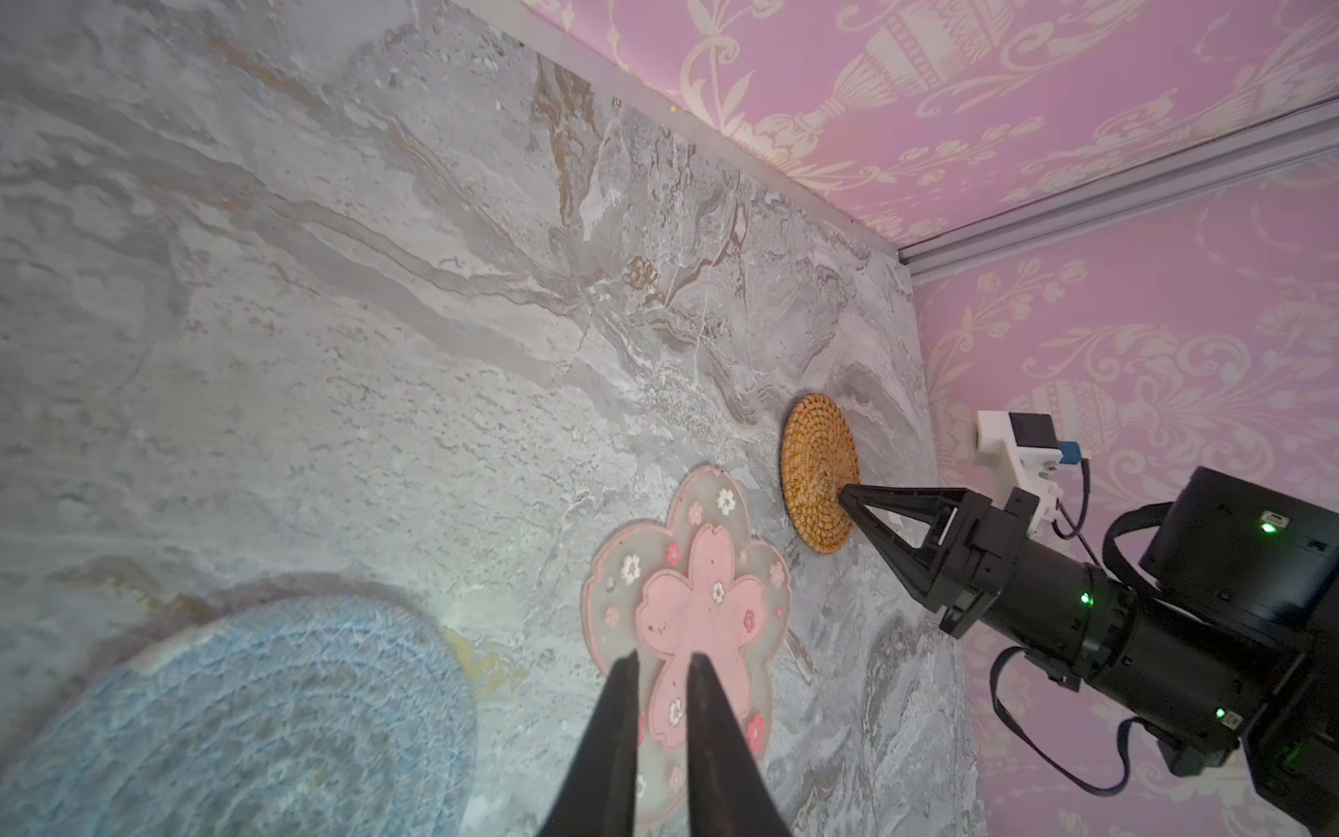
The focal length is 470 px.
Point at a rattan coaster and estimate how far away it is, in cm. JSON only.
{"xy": [820, 463], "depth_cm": 34.2}
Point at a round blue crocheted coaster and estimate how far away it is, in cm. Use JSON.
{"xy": [290, 722], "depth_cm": 12.6}
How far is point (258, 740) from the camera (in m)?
0.121
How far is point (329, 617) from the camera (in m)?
0.134
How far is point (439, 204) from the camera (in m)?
0.177
